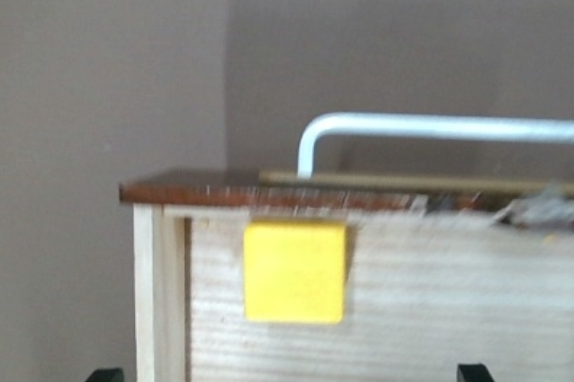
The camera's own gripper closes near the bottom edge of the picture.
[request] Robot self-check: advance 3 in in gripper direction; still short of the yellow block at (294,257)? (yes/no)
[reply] yes
